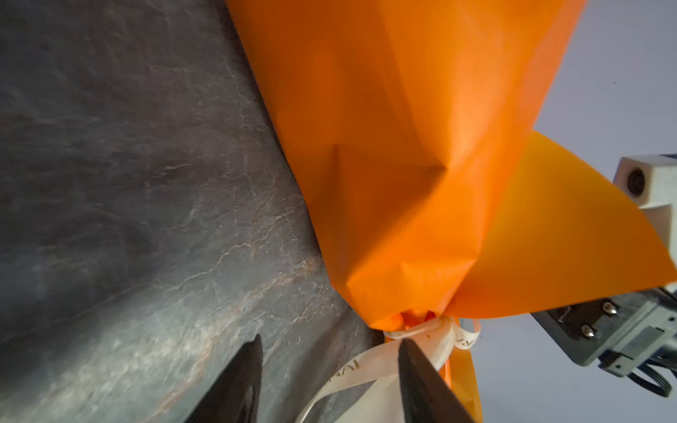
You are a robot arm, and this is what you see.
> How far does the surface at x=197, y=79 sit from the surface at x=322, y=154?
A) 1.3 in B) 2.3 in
B
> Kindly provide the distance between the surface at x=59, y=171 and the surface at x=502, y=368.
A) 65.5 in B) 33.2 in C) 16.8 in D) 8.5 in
B
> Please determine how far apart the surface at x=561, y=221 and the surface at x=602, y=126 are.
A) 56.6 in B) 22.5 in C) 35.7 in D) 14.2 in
B
